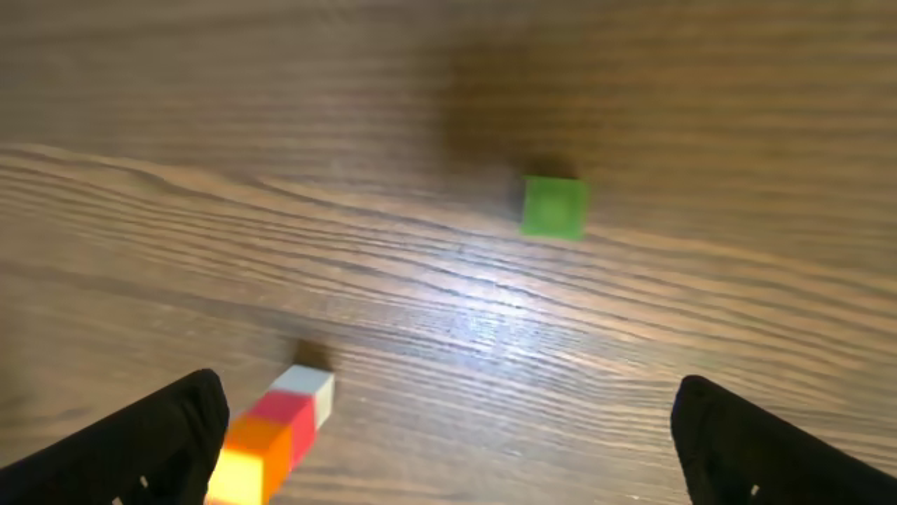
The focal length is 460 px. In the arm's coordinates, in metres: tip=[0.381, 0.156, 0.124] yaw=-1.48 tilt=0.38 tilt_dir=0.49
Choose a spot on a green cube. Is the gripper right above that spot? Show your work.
Green cube: pixel (555, 205)
Spot straight below the gripper: (492, 276)
Error right in the image ≈ 0.029 m
Error up in the image ≈ 0.038 m
Image right, in the arm's axes = (cos(yaw), sin(yaw)) = (cos(-1.48), sin(-1.48)) = (0.091, -0.996)
Image up, in the arm's axes = (-sin(yaw), cos(yaw)) = (0.996, 0.091)
Move = error right × image right + error up × image up = 0.029 × (0.091, -0.996) + 0.038 × (0.996, 0.091) = (0.040, -0.025) m
Target = tip + move = (0.381, 0.156) + (0.040, -0.025) = (0.421, 0.131) m
Length of the move = √(0.040² + (-0.025)²) = 0.047 m
Lined up (within 0.02 m)? 0.047 ≥ 0.02, so no
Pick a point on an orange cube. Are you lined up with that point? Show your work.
Orange cube: pixel (250, 472)
Spot straight below the gripper: (492, 276)
Error right in the image ≈ -0.093 m
Error up in the image ≈ -0.074 m
Image right, in the arm's axes = (cos(yaw), sin(yaw)) = (cos(-1.48), sin(-1.48)) = (0.091, -0.996)
Image up, in the arm's axes = (-sin(yaw), cos(yaw)) = (0.996, 0.091)
Move = error right × image right + error up × image up = -0.093 × (0.091, -0.996) + (-0.074) × (0.996, 0.091) = (-0.082, 0.086) m
Target = tip + move = (0.381, 0.156) + (-0.082, 0.086) = (0.299, 0.242) m
Length of the move = √((-0.082)² + 0.086²) = 0.119 m
Lined up (within 0.02 m)? 0.119 ≥ 0.02, so no
